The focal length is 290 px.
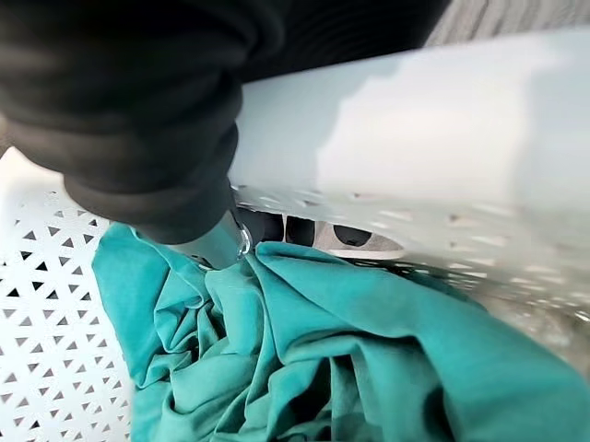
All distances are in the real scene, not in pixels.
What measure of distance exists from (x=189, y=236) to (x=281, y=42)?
51mm

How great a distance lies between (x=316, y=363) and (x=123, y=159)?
3.17 inches

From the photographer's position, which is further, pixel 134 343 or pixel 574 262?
pixel 134 343

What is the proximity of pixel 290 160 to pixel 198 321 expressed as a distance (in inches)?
4.55

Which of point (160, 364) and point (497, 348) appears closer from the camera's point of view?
point (497, 348)

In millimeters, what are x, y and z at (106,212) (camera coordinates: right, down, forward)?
(-41, -6, 69)

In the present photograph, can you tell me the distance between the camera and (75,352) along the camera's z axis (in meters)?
0.177

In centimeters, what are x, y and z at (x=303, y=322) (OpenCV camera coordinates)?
(0.8, 2.9, 9.5)

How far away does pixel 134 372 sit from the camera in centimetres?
16.7

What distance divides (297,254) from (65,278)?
0.141 m

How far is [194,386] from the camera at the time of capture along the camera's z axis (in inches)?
5.12

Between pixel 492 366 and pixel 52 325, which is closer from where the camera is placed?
pixel 492 366

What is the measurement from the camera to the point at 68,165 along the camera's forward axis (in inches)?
2.53

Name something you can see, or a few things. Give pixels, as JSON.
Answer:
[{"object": "teal garment", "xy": [304, 350]}]

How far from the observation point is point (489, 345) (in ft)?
0.245

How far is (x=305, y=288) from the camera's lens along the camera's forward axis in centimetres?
9.4

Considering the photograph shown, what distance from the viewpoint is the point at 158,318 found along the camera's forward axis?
15.8 centimetres

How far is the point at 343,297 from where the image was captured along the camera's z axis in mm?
89
